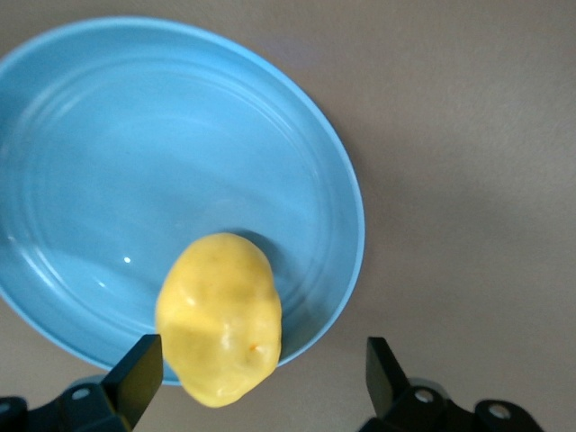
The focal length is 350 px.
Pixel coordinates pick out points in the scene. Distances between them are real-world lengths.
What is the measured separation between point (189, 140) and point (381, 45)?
0.332 ft

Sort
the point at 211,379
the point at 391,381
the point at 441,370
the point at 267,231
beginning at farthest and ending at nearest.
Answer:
1. the point at 441,370
2. the point at 267,231
3. the point at 211,379
4. the point at 391,381

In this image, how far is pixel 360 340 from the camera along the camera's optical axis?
0.23 meters

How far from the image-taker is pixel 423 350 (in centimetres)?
22.8

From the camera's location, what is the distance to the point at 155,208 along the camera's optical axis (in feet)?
0.61

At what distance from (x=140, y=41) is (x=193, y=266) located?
101 mm

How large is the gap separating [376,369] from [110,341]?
0.17 meters

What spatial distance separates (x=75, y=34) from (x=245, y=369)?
161 millimetres

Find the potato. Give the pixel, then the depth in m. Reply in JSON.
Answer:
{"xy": [220, 315], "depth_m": 0.158}

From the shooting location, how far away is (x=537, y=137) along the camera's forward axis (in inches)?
6.82

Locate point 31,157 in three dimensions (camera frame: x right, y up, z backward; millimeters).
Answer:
(-128, 29, -171)

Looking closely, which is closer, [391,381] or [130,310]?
[391,381]

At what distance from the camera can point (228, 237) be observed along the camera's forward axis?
0.18 metres

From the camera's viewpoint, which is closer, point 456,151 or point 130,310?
point 456,151

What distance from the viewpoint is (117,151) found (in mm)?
174

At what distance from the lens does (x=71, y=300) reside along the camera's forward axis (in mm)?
205

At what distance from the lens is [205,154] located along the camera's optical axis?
0.575 feet

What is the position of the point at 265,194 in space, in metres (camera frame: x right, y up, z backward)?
(-0.013, 0.012, -0.183)
